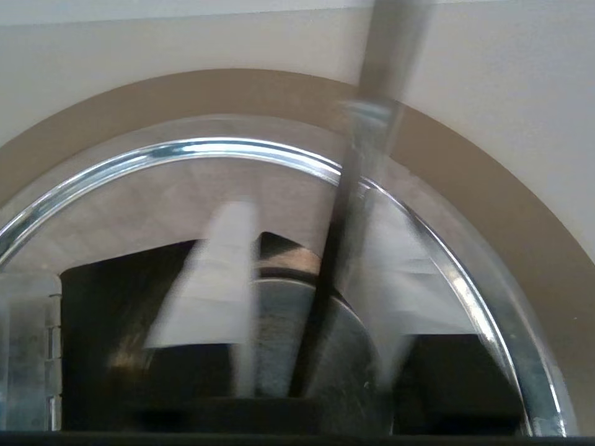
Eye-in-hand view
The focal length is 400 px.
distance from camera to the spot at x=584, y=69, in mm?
Somewhere near 171 millimetres.
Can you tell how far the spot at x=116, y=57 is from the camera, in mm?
Roughly 204 millimetres.
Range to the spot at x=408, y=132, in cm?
It's roughly 16 centimetres from the lens.
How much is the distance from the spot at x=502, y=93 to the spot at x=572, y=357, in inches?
It comes to 4 inches.
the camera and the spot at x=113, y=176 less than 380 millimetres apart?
Yes.
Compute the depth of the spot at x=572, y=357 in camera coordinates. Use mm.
It's 131 millimetres away.
